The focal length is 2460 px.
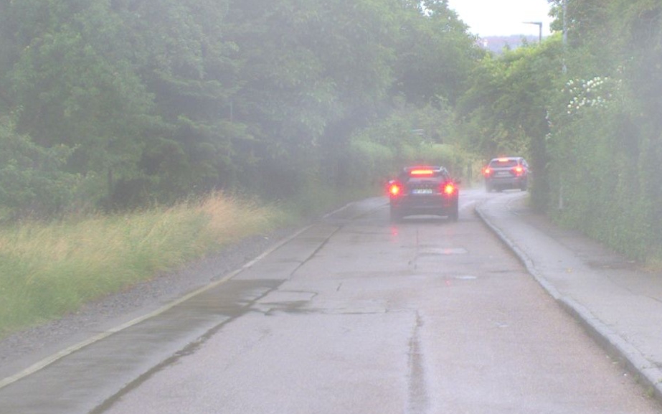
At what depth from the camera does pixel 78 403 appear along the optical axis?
1687cm

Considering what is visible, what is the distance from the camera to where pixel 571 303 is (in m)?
28.0

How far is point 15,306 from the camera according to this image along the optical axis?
2536 cm

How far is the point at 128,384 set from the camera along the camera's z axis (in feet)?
60.0

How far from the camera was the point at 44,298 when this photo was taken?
2739 cm

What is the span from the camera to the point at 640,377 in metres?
18.4

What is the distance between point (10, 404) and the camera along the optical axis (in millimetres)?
17090

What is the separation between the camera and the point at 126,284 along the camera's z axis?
111 ft

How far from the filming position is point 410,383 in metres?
18.1
